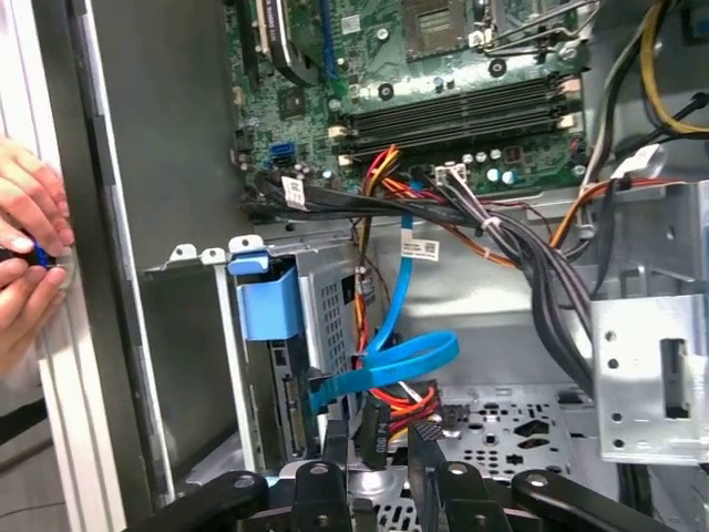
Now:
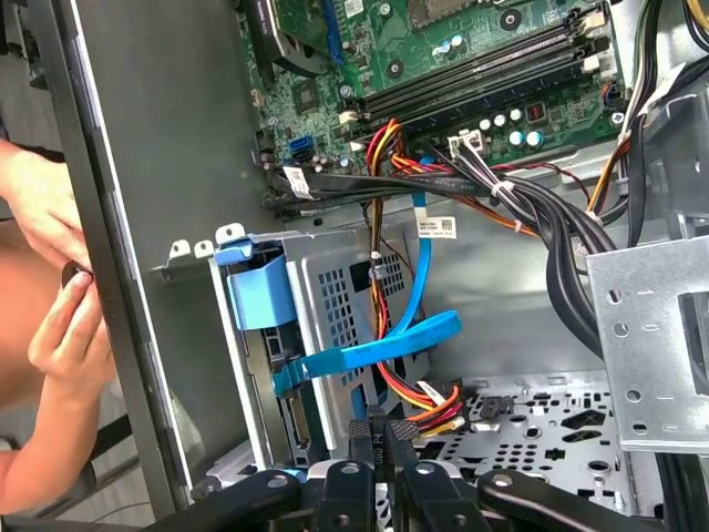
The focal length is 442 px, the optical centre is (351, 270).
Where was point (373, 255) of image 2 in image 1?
[359, 270]
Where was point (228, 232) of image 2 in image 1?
[244, 242]
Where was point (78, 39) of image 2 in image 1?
[85, 17]
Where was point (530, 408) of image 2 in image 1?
[483, 416]
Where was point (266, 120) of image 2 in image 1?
[246, 119]
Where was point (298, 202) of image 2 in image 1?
[288, 211]
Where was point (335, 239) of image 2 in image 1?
[331, 254]
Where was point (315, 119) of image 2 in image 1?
[299, 126]
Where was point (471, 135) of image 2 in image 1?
[457, 167]
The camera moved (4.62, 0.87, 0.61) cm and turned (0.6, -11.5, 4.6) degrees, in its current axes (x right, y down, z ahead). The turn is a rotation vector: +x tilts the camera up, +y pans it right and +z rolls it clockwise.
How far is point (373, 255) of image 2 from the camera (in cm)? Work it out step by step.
Same point in image 1: (359, 270)
Lens distortion: small
With the camera's turn undone = (359, 270) rotated by (-0.6, 11.5, -4.6) degrees = (449, 270)
Disparity in x = 449 - 373 = 76 px
Pixels from centre = 449 - 351 = 98 px
Depth = (focal length * move right - pixels from centre * move ahead) / disparity = (442 * 4.62 - 98 * 0.61) / 76 = (2042.04 - 59.78) / 76 = 1982.26 / 76 = 26.1 cm
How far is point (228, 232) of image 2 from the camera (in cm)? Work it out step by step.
Same point in image 1: (244, 242)
Lens distortion: small
With the camera's turn undone = (244, 242) rotated by (-0.6, 11.5, -4.6) degrees = (333, 252)
Disparity in x = 333 - 228 = 105 px
Pixels from centre = 333 - 351 = -18 px
Depth = (focal length * move right - pixels from centre * move ahead) / disparity = (442 * 4.62 - (-18) * 0.61) / 105 = (2042.04 - (-10.98)) / 105 = 2053.02 / 105 = 19.6 cm
